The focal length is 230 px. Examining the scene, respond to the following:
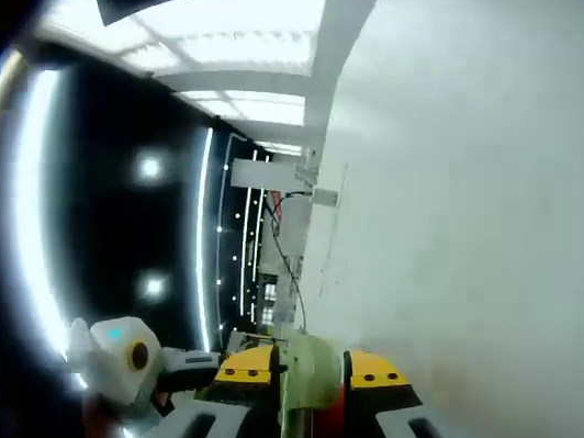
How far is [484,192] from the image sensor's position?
8.0 centimetres

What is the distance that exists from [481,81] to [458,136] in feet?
0.13

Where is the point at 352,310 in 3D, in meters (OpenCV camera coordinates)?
(0.071, 0.108, 0.252)

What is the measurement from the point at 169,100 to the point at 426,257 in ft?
13.03

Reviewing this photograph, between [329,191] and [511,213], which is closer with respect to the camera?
[511,213]

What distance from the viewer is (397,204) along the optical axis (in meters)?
0.18

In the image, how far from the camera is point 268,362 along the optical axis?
0.273 feet

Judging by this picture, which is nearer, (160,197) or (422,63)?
(422,63)

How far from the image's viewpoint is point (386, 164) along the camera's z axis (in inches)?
8.64

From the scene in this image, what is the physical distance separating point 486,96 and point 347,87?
1.896ft

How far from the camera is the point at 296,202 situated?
5.599 ft

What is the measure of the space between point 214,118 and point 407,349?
4.96 m

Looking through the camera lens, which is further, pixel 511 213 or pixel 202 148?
pixel 202 148

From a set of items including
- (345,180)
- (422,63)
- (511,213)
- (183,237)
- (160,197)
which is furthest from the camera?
(183,237)

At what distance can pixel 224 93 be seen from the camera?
2.76m

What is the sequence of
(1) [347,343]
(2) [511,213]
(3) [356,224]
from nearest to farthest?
(2) [511,213]
(1) [347,343]
(3) [356,224]

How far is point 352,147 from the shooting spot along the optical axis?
1.286 ft

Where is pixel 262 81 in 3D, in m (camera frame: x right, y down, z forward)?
(-0.359, -1.507, 2.218)

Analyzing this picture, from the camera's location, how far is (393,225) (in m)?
0.18

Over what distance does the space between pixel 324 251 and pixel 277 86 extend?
7.801 ft

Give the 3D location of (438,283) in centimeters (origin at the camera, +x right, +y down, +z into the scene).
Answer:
(8.1, 3.5, 10.7)

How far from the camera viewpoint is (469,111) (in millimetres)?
93

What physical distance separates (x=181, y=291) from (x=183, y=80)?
346.2 centimetres
